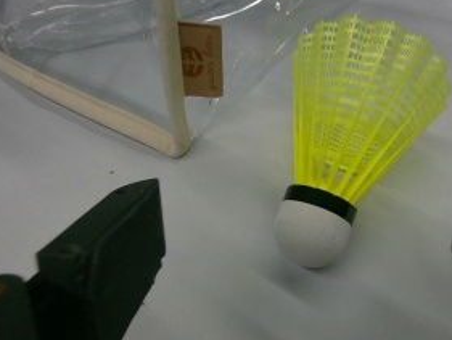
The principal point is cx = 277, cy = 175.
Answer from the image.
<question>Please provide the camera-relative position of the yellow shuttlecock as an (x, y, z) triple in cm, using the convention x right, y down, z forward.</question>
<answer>(3.1, -3.1, 11.6)</answer>
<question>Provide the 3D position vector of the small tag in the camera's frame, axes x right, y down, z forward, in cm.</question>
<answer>(-3.1, -5.6, 13.9)</answer>
